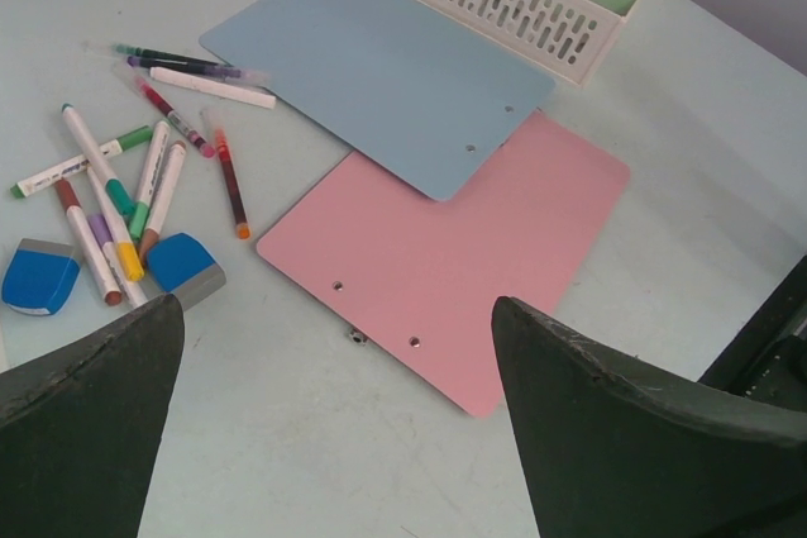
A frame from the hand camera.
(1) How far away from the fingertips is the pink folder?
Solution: 30.1 centimeters
